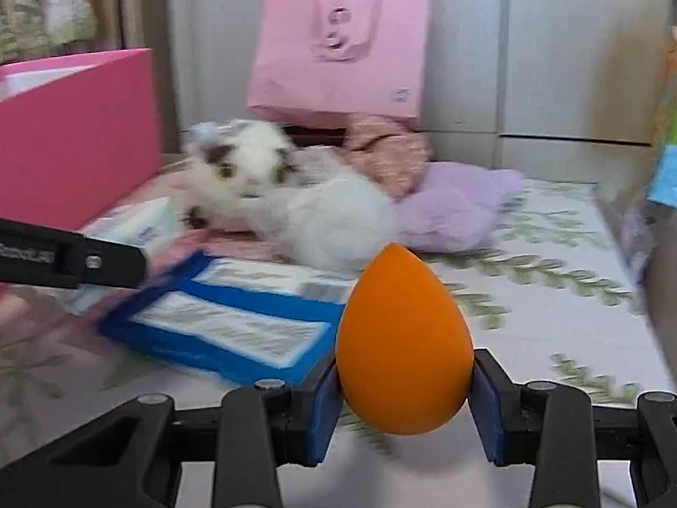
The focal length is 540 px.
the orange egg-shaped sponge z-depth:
5 inches
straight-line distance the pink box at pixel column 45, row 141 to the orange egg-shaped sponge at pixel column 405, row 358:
12 inches
